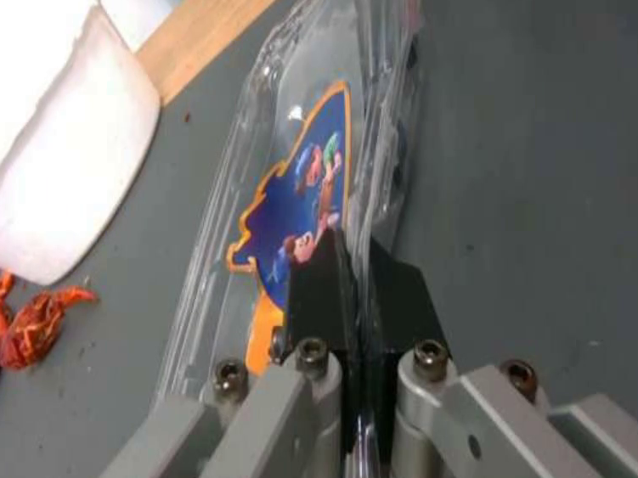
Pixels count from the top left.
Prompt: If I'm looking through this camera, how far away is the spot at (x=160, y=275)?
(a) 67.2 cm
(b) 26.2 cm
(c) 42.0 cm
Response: b

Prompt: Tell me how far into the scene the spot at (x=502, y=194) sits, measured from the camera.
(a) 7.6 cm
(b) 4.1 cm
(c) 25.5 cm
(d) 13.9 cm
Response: d

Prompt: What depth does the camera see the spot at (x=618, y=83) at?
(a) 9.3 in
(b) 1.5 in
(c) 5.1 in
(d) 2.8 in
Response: c

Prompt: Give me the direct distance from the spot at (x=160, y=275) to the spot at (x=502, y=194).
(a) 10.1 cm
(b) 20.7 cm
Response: b

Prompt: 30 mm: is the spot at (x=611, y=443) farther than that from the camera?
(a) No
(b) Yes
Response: b

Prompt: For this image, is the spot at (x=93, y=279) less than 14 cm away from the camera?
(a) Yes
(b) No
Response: b

